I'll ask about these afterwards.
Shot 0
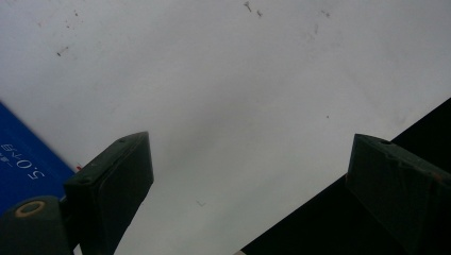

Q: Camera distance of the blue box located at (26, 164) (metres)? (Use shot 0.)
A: 0.155
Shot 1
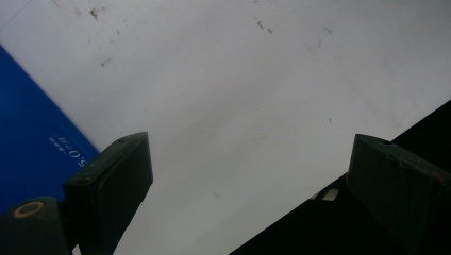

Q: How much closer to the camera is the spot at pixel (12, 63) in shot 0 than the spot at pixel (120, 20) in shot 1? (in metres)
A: 0.031
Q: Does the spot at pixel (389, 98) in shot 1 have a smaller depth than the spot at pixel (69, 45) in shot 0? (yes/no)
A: no
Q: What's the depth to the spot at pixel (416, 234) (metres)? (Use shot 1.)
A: 0.064
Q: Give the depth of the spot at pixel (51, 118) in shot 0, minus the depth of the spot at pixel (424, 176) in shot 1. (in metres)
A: 0.118
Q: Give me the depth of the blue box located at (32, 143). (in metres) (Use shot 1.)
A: 0.167
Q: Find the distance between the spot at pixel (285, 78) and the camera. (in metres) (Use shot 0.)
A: 0.184
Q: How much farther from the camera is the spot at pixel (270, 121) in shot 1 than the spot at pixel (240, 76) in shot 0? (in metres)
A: 0.036
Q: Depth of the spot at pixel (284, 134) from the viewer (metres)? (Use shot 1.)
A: 0.219
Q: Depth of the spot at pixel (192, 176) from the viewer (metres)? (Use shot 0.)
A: 0.196
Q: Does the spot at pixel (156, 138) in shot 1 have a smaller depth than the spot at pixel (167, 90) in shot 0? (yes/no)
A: no
